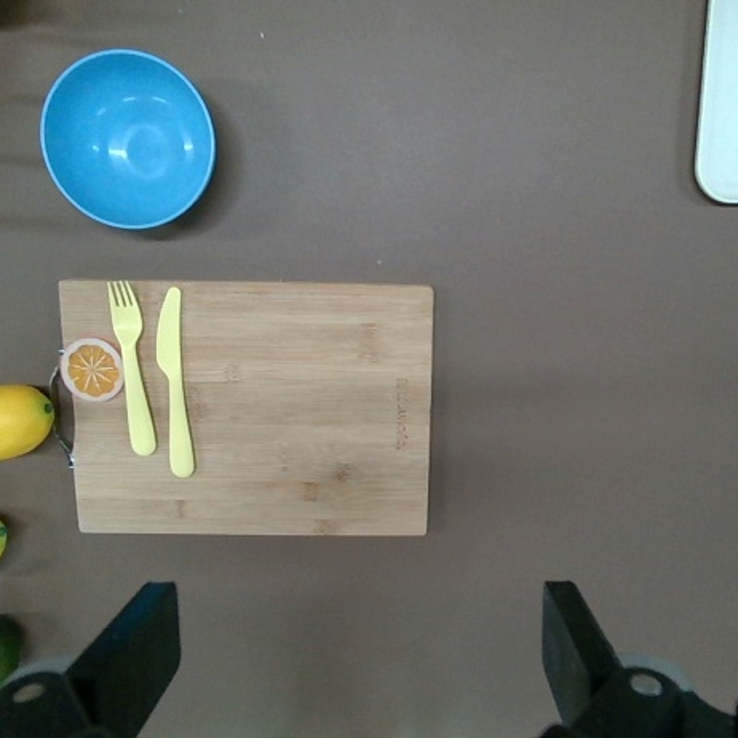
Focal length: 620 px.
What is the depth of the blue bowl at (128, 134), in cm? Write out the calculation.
Real span ≈ 13.3 cm
Opposite edges: (52, 176), (202, 101)
Apparent span = √((202 - 52)² + (176 - 101)²) = 168 px
Distance = focal length × real span / apparent span = 620 × 13.3 / 168 = 49.1 cm
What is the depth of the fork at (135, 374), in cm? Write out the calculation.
Real span ≈ 15.7 cm
Opposite edges: (121, 281), (147, 454)
Apparent span = √((147 - 121)² + (454 - 281)²) = 175 px
Distance = focal length × real span / apparent span = 620 × 15.7 / 175 = 55.6 cm
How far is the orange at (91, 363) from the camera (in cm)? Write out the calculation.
Real span ≈ 5.5 cm
Opposite edges: (91, 339), (91, 400)
Apparent span = 400 - 339 = 61 px
Distance = focal length × real span / apparent span = 620 × 5.5 / 61 = 55.9 cm
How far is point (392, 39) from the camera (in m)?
0.53
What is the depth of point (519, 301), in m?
0.57
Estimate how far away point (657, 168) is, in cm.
54.9
